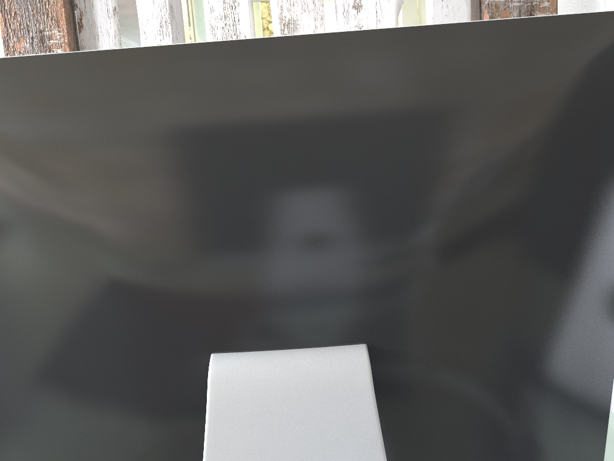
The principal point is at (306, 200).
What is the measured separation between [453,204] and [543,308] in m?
0.10

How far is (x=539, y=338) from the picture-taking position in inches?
14.6

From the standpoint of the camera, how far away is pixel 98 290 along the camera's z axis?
35 centimetres

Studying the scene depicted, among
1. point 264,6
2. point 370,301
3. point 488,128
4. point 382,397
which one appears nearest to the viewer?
point 488,128

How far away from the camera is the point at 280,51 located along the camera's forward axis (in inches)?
12.7

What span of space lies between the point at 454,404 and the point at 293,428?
0.12 meters

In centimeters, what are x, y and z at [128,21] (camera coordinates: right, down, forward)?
(-276, -276, 821)

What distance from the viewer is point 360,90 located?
0.32 meters

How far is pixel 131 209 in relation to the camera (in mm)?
335

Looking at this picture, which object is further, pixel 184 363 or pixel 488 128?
pixel 184 363

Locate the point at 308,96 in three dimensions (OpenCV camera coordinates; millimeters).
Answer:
(1, -64, 324)

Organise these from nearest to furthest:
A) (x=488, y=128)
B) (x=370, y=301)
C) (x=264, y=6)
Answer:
(x=488, y=128)
(x=370, y=301)
(x=264, y=6)

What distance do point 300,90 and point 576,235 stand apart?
0.67 feet

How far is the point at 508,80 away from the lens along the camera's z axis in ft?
1.05

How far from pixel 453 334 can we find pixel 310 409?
4.2 inches

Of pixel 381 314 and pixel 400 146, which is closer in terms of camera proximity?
pixel 400 146

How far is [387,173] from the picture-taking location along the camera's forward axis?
33 cm

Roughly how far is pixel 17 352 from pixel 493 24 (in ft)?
1.27

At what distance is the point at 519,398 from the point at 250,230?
0.23 m

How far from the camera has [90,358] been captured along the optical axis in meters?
0.37

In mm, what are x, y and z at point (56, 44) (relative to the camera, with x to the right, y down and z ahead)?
(-664, -414, 1408)

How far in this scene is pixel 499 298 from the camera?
14.0 inches

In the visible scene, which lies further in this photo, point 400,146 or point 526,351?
point 526,351
